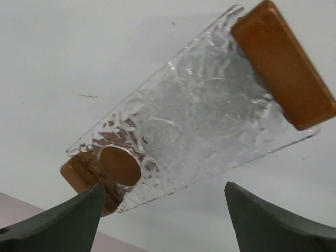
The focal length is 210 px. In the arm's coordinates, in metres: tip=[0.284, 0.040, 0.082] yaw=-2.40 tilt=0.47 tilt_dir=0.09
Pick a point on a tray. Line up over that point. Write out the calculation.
Tray: pixel (199, 116)
Going straight down, the gripper lands at: (167, 151)
Offset right in the image ≈ 0.022 m
Offset up in the image ≈ 0.038 m
Image right, in the arm's axes = (cos(yaw), sin(yaw)) = (cos(-2.40), sin(-2.40)) = (-0.737, -0.675)
Image up, in the arm's axes = (-sin(yaw), cos(yaw)) = (0.675, -0.737)
Move = offset right × image right + offset up × image up = 0.022 × (-0.737, -0.675) + 0.038 × (0.675, -0.737) = (0.009, -0.043) m
New position = tip + move = (0.284, 0.040) + (0.009, -0.043) = (0.293, -0.003) m
Length of the move = √(0.009² + (-0.043)²) = 0.044 m
Already lined up (within 0.02 m)? 0.044 ≥ 0.02, so no
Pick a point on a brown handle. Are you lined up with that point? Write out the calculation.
Brown handle: pixel (283, 63)
Going straight down, the gripper lands at: (167, 151)
Offset right in the image ≈ 0.057 m
Offset up in the image ≈ 0.074 m
Image right, in the arm's axes = (cos(yaw), sin(yaw)) = (cos(-2.40), sin(-2.40)) = (-0.737, -0.675)
Image up, in the arm's axes = (-sin(yaw), cos(yaw)) = (0.675, -0.737)
Move = offset right × image right + offset up × image up = 0.057 × (-0.737, -0.675) + 0.074 × (0.675, -0.737) = (0.008, -0.093) m
New position = tip + move = (0.284, 0.040) + (0.008, -0.093) = (0.292, -0.053) m
Length of the move = √(0.008² + (-0.093)²) = 0.093 m
Lined up (within 0.02 m)? 0.093 ≥ 0.02, so no
